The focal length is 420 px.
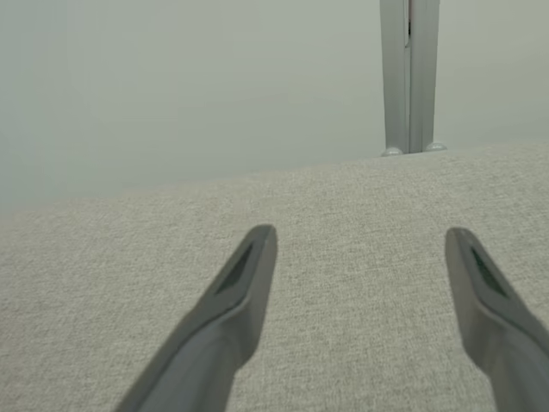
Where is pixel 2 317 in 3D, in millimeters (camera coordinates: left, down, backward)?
(144, 60, -243)

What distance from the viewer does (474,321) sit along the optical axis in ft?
0.262

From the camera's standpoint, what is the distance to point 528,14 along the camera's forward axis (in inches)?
20.95

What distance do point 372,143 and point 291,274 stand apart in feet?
1.533

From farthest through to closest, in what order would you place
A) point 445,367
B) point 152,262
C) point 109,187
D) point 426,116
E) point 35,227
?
point 109,187 → point 426,116 → point 35,227 → point 152,262 → point 445,367

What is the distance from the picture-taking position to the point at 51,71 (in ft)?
2.022

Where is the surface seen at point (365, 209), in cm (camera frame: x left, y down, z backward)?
(-6.0, 0.2, -26.7)

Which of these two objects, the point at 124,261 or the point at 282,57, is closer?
the point at 124,261

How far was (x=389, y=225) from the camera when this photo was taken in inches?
9.69

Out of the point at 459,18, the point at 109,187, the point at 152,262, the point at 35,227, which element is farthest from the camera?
the point at 109,187

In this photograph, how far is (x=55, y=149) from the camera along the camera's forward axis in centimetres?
67.7

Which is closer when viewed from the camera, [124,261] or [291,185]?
[124,261]

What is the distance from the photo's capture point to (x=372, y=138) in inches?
25.27

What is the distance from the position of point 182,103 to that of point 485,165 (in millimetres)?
454

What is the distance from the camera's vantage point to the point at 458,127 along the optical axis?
62.5 cm

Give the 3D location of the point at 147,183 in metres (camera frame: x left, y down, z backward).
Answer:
(0.194, -0.035, -0.698)

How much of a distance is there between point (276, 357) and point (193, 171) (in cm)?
53.3

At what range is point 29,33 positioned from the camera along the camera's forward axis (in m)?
0.591

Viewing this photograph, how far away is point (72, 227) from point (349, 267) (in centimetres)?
20.9

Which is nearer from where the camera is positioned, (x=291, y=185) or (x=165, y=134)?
(x=291, y=185)

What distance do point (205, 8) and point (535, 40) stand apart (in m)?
0.456

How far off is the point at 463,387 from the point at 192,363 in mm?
123

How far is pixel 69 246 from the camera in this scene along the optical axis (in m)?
0.296
